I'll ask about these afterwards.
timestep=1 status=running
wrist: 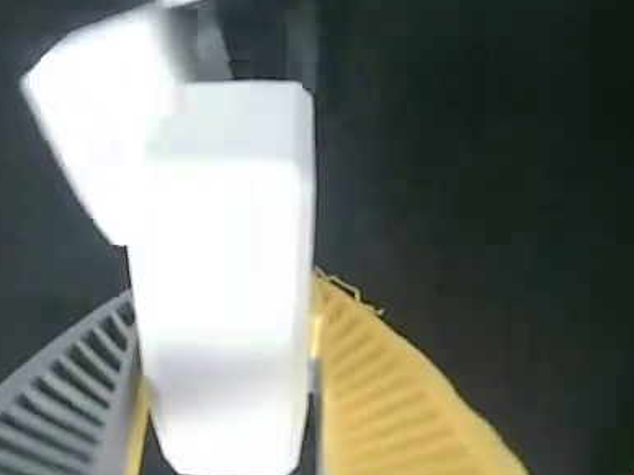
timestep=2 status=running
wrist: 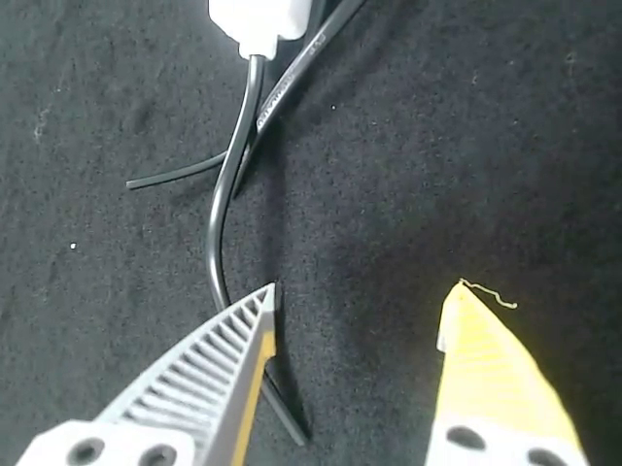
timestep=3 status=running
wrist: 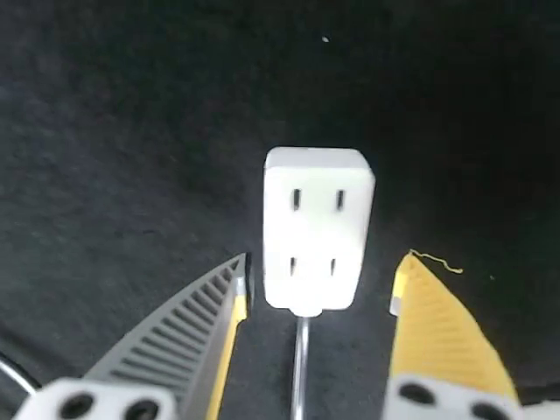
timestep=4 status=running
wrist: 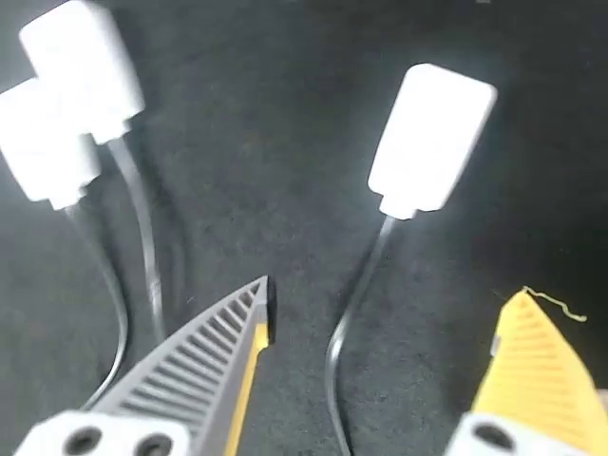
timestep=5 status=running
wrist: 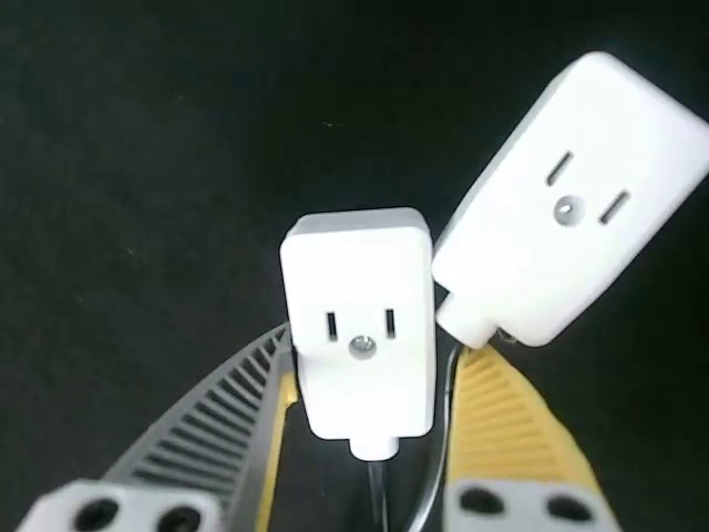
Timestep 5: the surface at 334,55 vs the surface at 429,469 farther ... the surface at 429,469
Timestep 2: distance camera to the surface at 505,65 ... 14 centimeters
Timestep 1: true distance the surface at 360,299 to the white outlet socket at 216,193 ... 14 centimeters
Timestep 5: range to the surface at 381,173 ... 15 centimeters
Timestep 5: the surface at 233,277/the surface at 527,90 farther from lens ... the surface at 233,277
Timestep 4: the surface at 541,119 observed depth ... 18 centimeters
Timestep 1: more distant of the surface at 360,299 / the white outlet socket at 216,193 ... the surface at 360,299
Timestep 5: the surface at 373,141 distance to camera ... 14 centimeters
